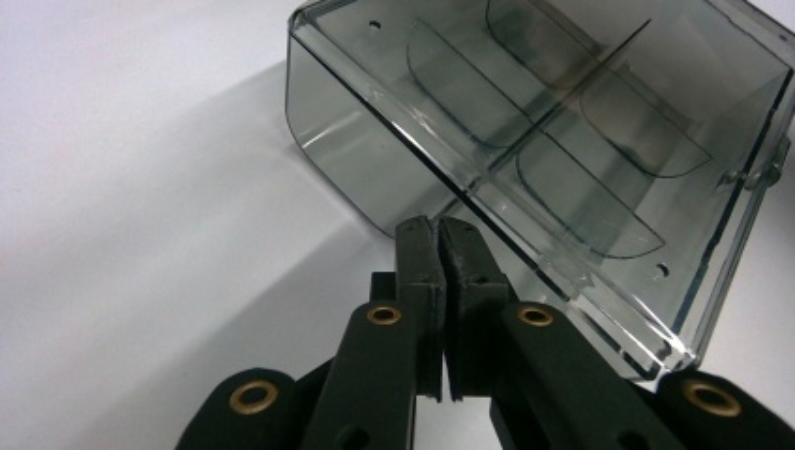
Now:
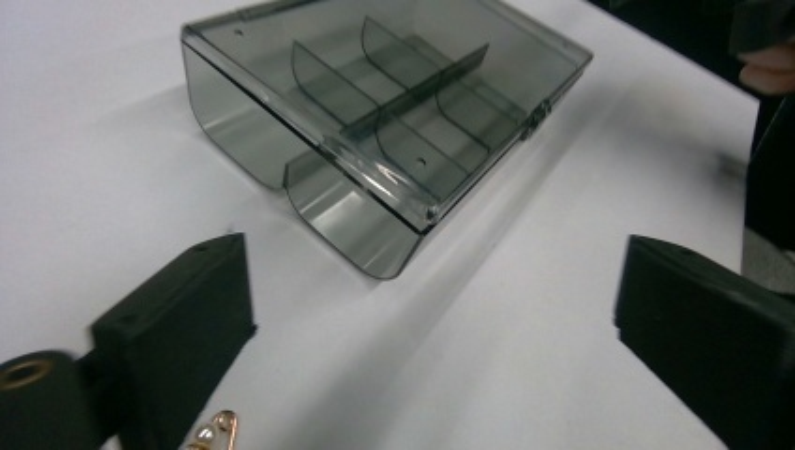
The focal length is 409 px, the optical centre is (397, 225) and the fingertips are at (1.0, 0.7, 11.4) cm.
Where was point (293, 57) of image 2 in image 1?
[410, 33]
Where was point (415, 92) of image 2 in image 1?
[559, 89]
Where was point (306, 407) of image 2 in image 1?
out of view
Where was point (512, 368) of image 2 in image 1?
out of view
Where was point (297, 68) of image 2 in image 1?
[411, 48]
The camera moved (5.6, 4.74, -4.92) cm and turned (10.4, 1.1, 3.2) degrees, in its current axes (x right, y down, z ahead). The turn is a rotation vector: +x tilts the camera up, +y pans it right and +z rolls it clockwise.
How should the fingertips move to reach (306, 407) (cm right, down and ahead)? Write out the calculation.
Match in image 1: out of view, so can't triangulate
Estimated depth ≈ 13.8 cm
Right of the camera = (x - centre x) · depth / focal length = (306 - 397) · 13.8 / 409 = -3.1 cm
Down from the camera = (y - centre y) · depth / focal length = (407 - 225) · 13.8 / 409 = 6.1 cm
From the fingertips = (right, down, depth) - fingertips = (-3.1, 6.1, 13.8) - (1.0, 0.7, 11.4) = (-4.1, 5.4, 2.4) cm
Between the fingers? no
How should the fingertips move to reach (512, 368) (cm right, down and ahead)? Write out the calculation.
Match in image 1: out of view, so can't triangulate
Estimated depth ≈ 16.9 cm
Right of the camera = (x - centre x) · depth / focal length = (512 - 397) · 16.9 / 409 = 4.8 cm
Down from the camera = (y - centre y) · depth / focal length = (368 - 225) · 16.9 / 409 = 5.9 cm
From the fingertips = (right, down, depth) - fingertips = (4.8, 5.9, 16.9) - (1.0, 0.7, 11.4) = (3.8, 5.2, 5.5) cm
Between the fingers? no
